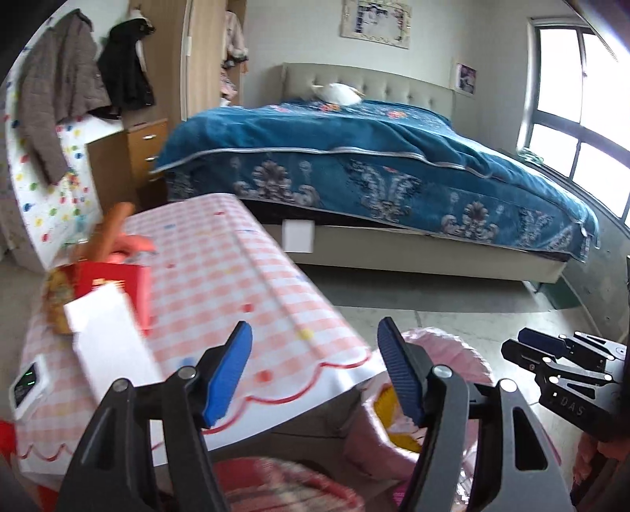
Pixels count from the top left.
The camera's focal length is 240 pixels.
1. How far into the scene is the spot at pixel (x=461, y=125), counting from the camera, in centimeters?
About 192cm.
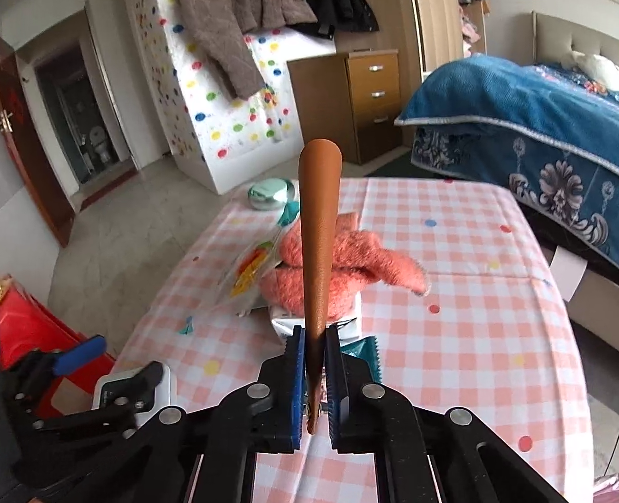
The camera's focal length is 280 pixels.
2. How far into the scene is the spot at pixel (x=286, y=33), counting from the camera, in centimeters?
About 122cm.
